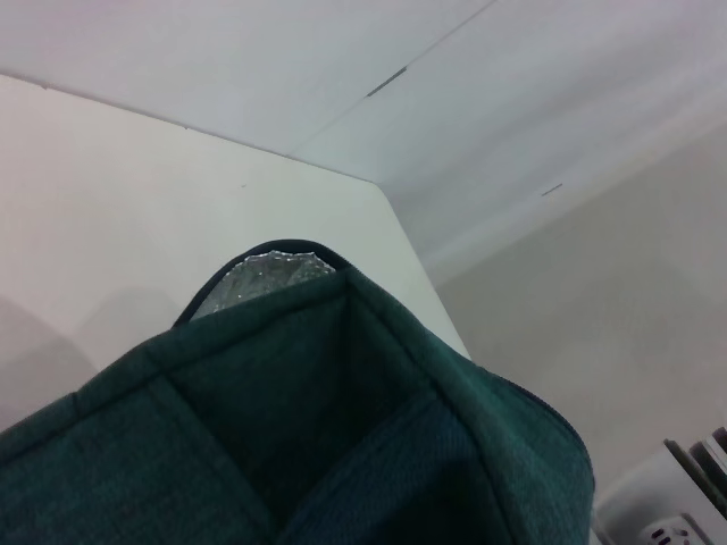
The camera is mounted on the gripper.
Depth difference? the spot at pixel (523,315) vs. the spot at pixel (139,245). Answer in millimetres. No need to be exact. Leave out the unit.
Answer:
1100
Which one is closer to the lens, the spot at pixel (570,269) or the spot at pixel (521,181), in this image?
Answer:
spot at pixel (521,181)
How far is the spot at pixel (691,84) from me, looking through this camera in millimetres? No need to be exact. Leave out the unit.
Answer:
1000
What's the depth to the spot at pixel (476,231) in millimetres? No need to be exact. Leave out the unit.
Answer:
1288
How far from the camera would you say the spot at pixel (409,192) is in millimetres? No need to be exact. Leave out the unit.
Answer:
931
